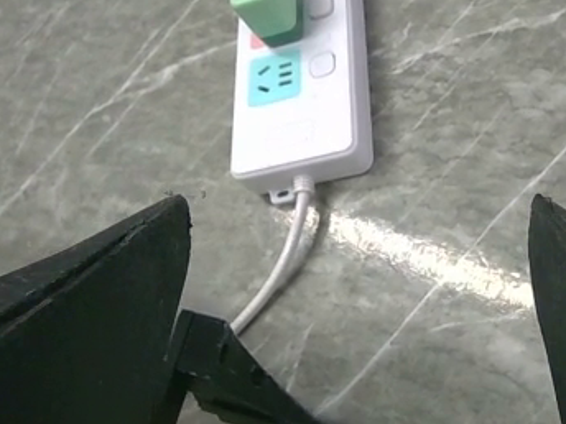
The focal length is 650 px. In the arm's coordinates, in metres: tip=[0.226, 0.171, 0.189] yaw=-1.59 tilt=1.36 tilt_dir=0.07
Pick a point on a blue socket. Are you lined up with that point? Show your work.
Blue socket: at (275, 81)
Going straight down, the gripper lands at: (515, 341)
Gap right in the image ≈ -0.122 m
Gap up in the image ≈ 0.150 m
Image right, in the arm's axes = (cos(yaw), sin(yaw)) = (cos(-1.59), sin(-1.59)) = (-0.019, -1.000)
Image up, in the arm's axes = (-sin(yaw), cos(yaw)) = (1.000, -0.019)
Move = gap right × image right + gap up × image up = -0.122 × (-0.019, -1.000) + 0.150 × (1.000, -0.019) = (0.152, 0.119) m
New position = tip + move = (0.226, 0.171) + (0.152, 0.119) = (0.378, 0.290) m
Distance to move = √(0.152² + 0.119²) = 0.193 m
Lined up (within 0.02 m)? 0.193 ≥ 0.02, so no
